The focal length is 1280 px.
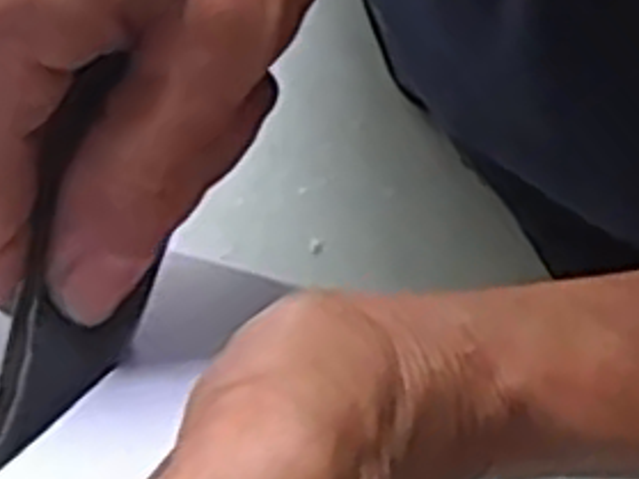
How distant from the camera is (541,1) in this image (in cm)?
29.2

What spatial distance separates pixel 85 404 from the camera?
0.781 feet

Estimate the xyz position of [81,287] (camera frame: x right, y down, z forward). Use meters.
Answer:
(-0.045, 0.009, 0.239)

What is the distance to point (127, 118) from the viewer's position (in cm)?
22.5

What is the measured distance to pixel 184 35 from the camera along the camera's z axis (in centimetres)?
21.5

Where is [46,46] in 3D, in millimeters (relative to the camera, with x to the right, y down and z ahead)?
(-45, -32, 209)

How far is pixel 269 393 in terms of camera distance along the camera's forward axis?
21.0cm

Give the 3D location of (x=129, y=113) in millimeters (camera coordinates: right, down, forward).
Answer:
(-34, -22, 225)

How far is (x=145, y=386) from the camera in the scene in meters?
0.243

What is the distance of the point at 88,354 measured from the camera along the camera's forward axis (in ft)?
0.819

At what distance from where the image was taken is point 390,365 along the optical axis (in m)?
0.235

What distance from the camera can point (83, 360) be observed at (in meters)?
0.249
